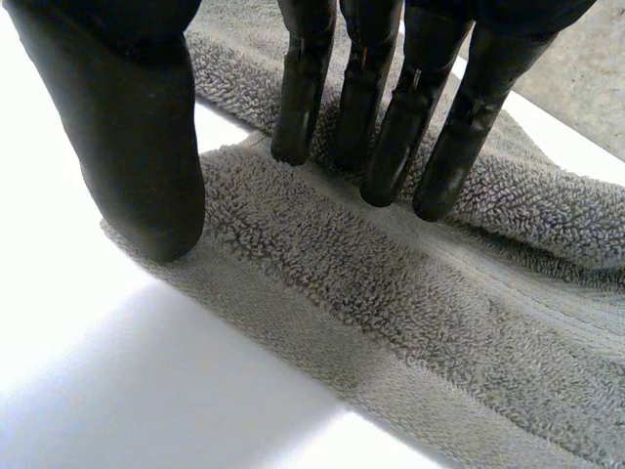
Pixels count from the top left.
Of the two, the point at (435, 294) and the point at (239, 79), the one nearest the camera is the point at (435, 294).
The point at (33, 246) and the point at (80, 293) are 18 mm apart.
As far as I can tell, the point at (80, 293) is 92 mm from the camera.
The camera's distance to the point at (360, 444) comes out to 91 mm.
Of the point at (33, 246) and the point at (521, 383), the camera is farther from the point at (521, 383).
A string stretched from the point at (360, 444) to the point at (247, 384) would measure 30 mm.
The point at (435, 294) and the point at (521, 383) are 37 mm apart.
